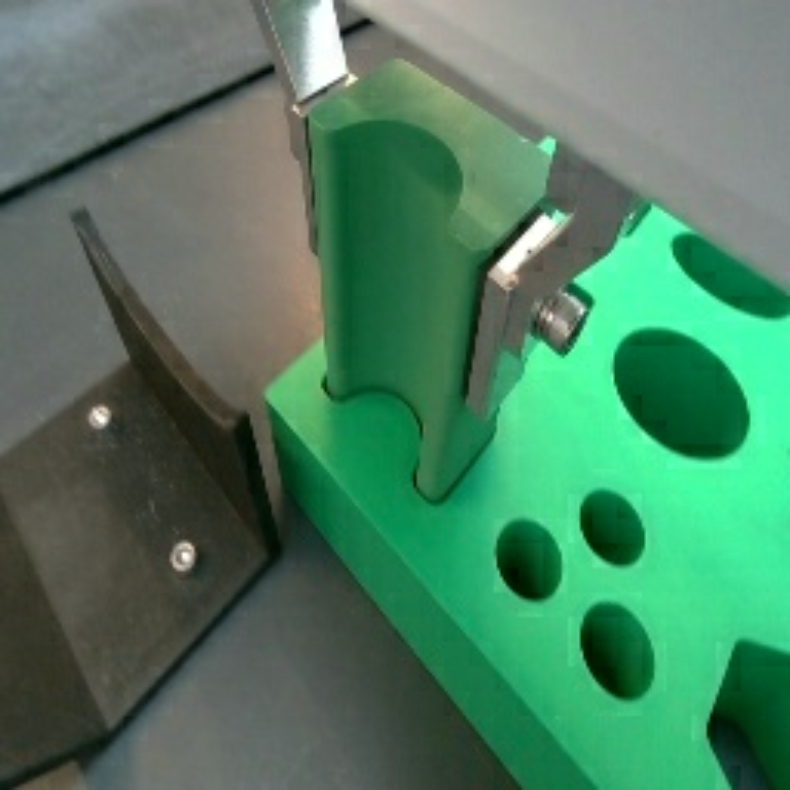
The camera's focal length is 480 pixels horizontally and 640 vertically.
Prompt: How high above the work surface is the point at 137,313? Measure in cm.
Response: Its height is 5.8 centimetres.

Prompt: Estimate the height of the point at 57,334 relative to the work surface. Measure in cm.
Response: It's 0.0 centimetres up.

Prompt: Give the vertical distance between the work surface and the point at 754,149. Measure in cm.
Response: It's 16.5 centimetres up.

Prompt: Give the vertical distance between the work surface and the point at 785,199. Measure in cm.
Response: It's 16.2 centimetres up.

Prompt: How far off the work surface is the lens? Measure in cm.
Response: The camera is at 19.5 centimetres.

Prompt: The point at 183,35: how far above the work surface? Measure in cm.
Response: Its height is 3.2 centimetres.

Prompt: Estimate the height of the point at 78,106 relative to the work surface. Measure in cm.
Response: It's 2.2 centimetres up.

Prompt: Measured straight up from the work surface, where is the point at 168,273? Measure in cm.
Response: It's 0.0 centimetres up.

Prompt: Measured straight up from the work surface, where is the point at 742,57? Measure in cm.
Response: It's 17.1 centimetres up.

